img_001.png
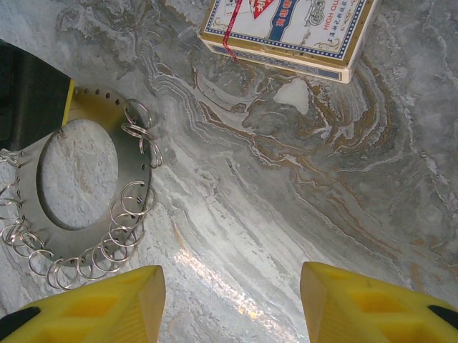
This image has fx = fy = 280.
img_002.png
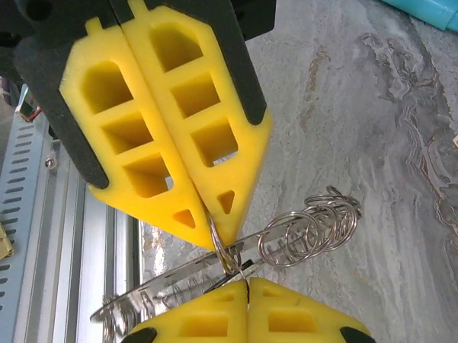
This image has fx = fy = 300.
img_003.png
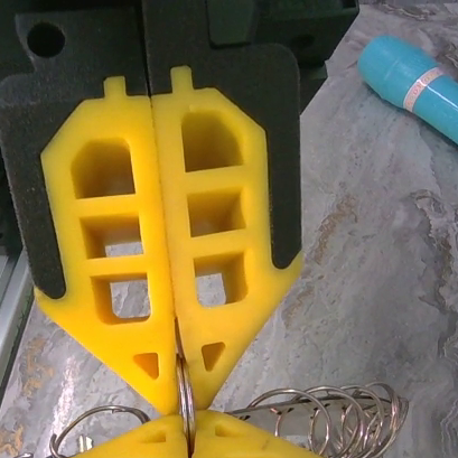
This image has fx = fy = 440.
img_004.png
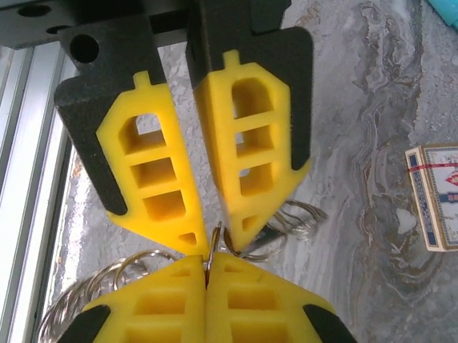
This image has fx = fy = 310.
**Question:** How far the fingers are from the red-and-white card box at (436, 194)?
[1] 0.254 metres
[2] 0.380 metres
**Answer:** [1]

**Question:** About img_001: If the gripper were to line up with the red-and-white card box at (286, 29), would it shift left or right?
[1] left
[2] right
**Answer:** [2]

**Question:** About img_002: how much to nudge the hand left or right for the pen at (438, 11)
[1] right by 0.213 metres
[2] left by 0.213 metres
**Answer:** [1]

